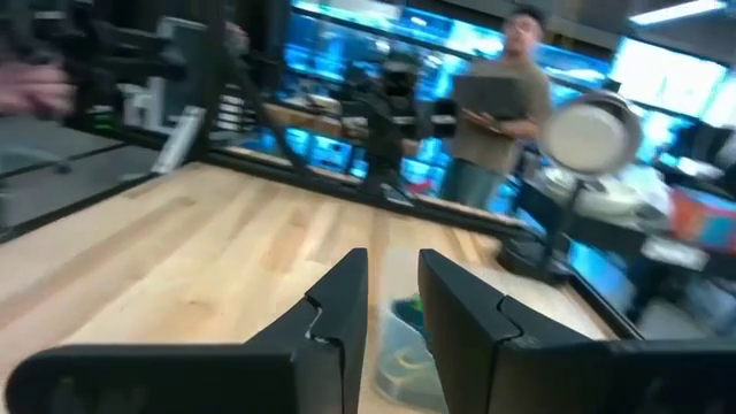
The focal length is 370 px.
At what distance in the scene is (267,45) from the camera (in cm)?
230.6

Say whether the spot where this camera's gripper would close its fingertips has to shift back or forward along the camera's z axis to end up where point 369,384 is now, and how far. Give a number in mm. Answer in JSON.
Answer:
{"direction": "forward", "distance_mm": 210}

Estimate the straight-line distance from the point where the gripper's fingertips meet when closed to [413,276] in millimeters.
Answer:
426

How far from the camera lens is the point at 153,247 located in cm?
43.1

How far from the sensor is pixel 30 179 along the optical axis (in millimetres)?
2246

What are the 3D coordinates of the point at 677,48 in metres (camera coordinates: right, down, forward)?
(3.366, -1.691, 3.999)

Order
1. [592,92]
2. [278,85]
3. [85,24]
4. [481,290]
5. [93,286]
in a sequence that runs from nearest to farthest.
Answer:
[481,290], [93,286], [592,92], [85,24], [278,85]

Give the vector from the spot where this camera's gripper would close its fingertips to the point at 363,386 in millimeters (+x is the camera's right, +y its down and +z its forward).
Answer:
(-13, 135, 207)

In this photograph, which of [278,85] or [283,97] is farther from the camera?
[278,85]

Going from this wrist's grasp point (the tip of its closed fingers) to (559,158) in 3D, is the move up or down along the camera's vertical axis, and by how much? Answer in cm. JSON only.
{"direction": "up", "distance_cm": 8.6}

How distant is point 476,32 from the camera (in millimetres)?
4115

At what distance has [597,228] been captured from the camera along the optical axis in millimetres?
1230

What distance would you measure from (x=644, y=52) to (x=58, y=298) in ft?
17.427

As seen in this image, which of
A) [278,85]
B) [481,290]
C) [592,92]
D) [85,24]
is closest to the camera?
[481,290]

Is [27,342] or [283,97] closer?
[27,342]

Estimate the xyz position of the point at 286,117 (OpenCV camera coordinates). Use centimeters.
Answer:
(-36.8, -40.6, 173.4)

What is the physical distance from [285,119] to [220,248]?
1.364 metres

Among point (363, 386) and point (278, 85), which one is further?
point (278, 85)

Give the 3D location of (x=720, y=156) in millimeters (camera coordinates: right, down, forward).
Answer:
(3128, -428, 3271)

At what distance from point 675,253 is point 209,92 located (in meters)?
1.499

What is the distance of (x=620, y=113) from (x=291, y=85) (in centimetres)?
214.6

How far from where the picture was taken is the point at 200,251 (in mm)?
448

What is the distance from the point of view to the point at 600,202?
4.062ft

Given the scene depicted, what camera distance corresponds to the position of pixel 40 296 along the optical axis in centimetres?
31.9

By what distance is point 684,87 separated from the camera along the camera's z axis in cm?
407.1

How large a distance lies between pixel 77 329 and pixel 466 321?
13.50 inches

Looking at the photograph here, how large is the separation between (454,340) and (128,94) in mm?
883
